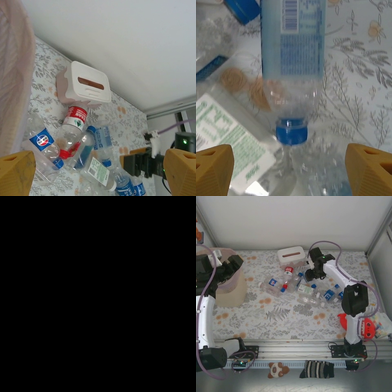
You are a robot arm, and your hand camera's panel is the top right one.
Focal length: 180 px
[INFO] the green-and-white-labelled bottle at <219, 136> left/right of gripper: Left.
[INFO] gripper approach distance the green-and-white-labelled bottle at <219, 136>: 58 millimeters.
